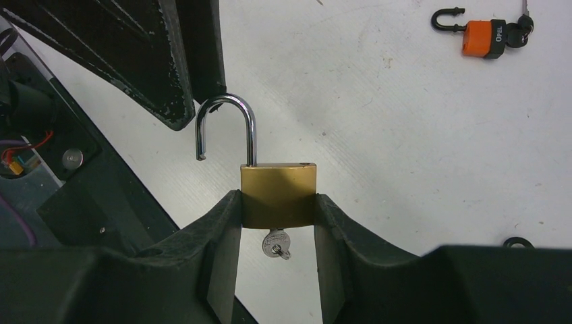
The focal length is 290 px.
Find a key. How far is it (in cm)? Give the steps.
Location: (275, 244)
Edges: (262, 244), (289, 244)
Span in the image = 289 - 262 = 27 px
Physical span ~ 1.6 cm
Depth = focal length * physical span / span in the image = 290 * 1.6 / 27 = 17.2 cm
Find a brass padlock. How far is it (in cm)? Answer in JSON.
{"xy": [278, 187], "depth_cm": 13.7}
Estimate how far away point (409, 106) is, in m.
0.375
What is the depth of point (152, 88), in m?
0.117
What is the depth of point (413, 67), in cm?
38.0
